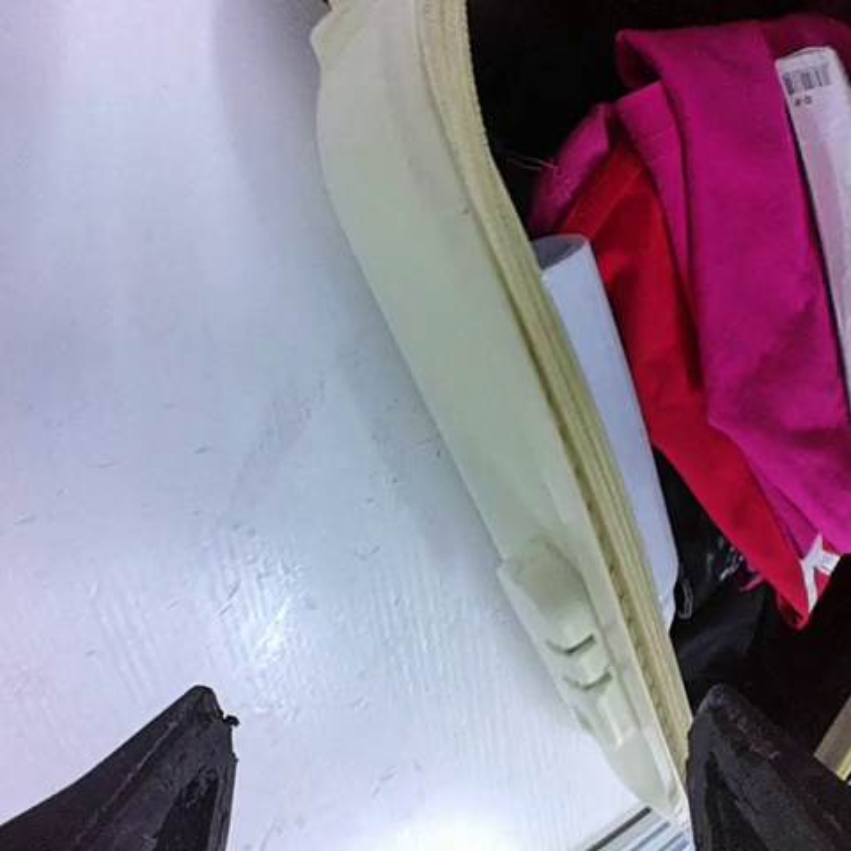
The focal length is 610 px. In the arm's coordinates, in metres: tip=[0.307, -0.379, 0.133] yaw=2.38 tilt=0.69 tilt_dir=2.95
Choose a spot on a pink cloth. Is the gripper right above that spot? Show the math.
Pink cloth: at (704, 119)
Going straight down, the gripper lands at: (257, 546)
Gap right in the picture: about 0.109 m
Gap up in the picture: about 0.138 m
Picture right, in the arm's axes = (cos(yaw), sin(yaw)) = (cos(2.38), sin(2.38)) = (-0.724, 0.690)
Picture up, in the arm's axes = (-sin(yaw), cos(yaw)) = (-0.690, -0.724)
Move = gap right * picture right + gap up * picture up = 0.109 * (-0.724, 0.690) + 0.138 * (-0.690, -0.724) = (-0.174, -0.025) m
Target = tip + move = (0.307, -0.379) + (-0.174, -0.025) = (0.133, -0.404) m
Length of the move = sqrt((-0.174)^2 + (-0.025)^2) = 0.176 m
Lined up (within 0.02 m)? 0.176 >= 0.02, so no
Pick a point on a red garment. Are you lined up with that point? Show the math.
Red garment: at (617, 213)
Going straight down, the gripper lands at: (257, 546)
Gap right in the picture: about 0.079 m
Gap up in the picture: about 0.103 m
Picture right, in the arm's axes = (cos(yaw), sin(yaw)) = (cos(2.38), sin(2.38)) = (-0.724, 0.690)
Picture up, in the arm's axes = (-sin(yaw), cos(yaw)) = (-0.690, -0.724)
Move = gap right * picture right + gap up * picture up = 0.079 * (-0.724, 0.690) + 0.103 * (-0.690, -0.724) = (-0.128, -0.020) m
Target = tip + move = (0.307, -0.379) + (-0.128, -0.020) = (0.179, -0.399) m
Length of the move = sqrt((-0.128)^2 + (-0.020)^2) = 0.130 m
Lined up (within 0.02 m)? 0.130 >= 0.02, so no
